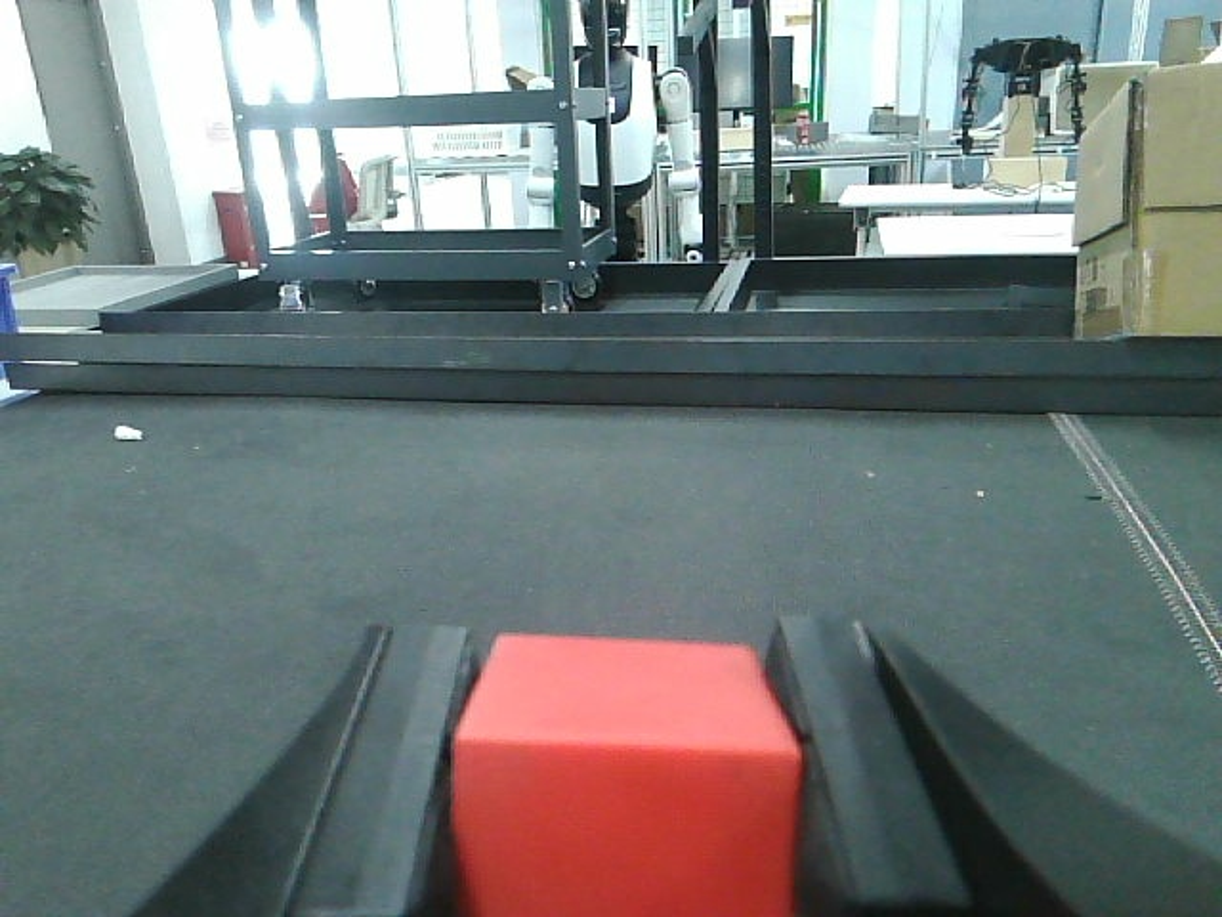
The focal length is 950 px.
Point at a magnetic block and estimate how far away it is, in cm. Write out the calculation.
Position in the image: (627, 801)
Edge pixels: (453, 775), (800, 775)
Apparent size = 800 - 453 = 347 px
Actual size ≈ 3.1 cm
Depth = focal length · actual size / apparent size = 950 · 3.1 / 347 = 8.5 cm
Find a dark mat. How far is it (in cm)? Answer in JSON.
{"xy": [573, 518], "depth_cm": 80.3}
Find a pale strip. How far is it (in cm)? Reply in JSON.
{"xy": [1146, 554], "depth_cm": 69.2}
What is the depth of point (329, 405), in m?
1.116
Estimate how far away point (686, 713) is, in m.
0.091
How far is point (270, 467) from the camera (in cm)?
94.7
